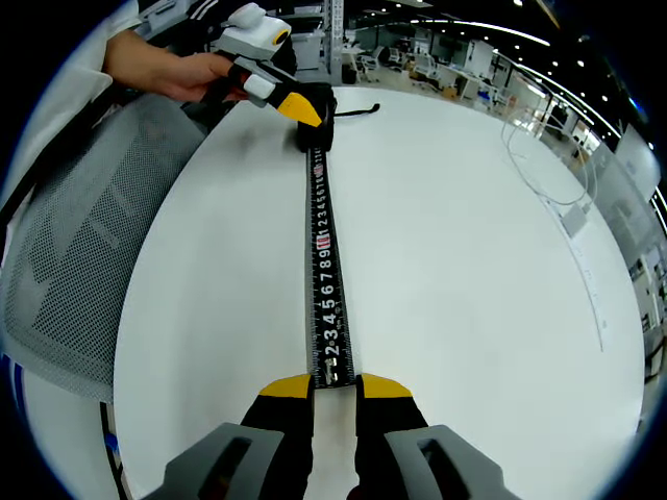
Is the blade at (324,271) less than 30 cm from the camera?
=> yes
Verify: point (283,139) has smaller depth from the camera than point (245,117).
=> yes
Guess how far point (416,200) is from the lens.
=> 21.2 cm
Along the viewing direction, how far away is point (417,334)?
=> 14.4 cm
